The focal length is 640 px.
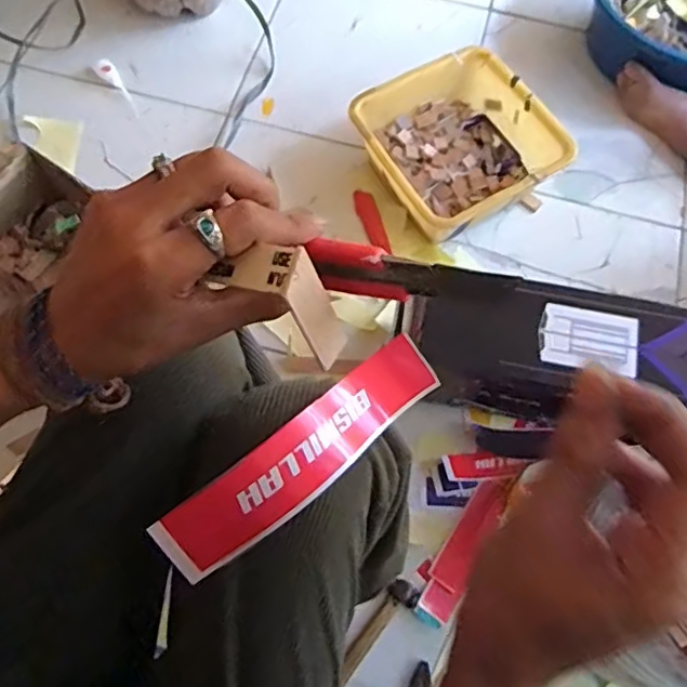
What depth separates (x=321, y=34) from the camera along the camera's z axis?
118.2cm

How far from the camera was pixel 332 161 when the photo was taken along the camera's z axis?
108.0cm

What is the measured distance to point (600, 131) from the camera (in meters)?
1.126

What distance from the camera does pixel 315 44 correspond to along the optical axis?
117.3cm

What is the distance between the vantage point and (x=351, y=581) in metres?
0.411

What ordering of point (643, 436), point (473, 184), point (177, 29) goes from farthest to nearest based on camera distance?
1. point (177, 29)
2. point (473, 184)
3. point (643, 436)

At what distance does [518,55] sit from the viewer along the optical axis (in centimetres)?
122.4

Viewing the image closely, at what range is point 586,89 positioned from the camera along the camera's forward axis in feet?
3.926

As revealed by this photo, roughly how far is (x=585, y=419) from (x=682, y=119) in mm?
1038

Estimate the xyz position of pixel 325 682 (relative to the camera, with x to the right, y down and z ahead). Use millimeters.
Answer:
(-12, 217, 414)

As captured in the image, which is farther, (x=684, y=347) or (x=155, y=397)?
(x=684, y=347)

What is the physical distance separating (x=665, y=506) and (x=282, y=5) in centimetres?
122.9

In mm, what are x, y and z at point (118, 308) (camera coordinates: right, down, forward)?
(-102, -16, 288)

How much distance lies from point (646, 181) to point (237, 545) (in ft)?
3.277

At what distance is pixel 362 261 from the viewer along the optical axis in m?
0.301

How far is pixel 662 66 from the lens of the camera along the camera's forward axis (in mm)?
1064

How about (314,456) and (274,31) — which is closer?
(314,456)

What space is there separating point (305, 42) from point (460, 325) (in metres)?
0.668

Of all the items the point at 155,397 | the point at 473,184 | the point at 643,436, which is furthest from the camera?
the point at 473,184

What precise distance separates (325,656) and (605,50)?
44.74 inches

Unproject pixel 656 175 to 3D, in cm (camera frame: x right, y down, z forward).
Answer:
(53.4, -28.7, 108.9)

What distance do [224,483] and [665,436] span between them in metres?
0.231
